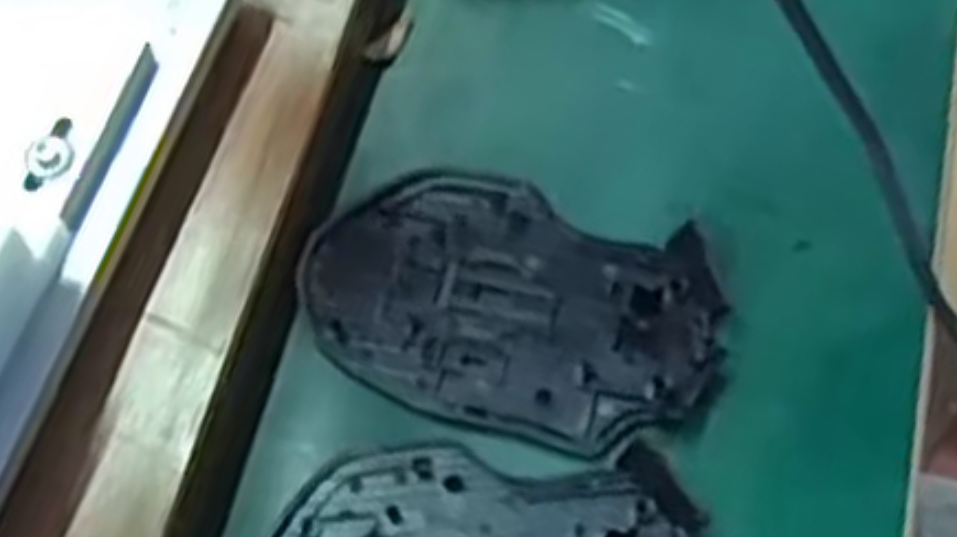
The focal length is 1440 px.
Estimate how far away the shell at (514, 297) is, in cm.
41.1
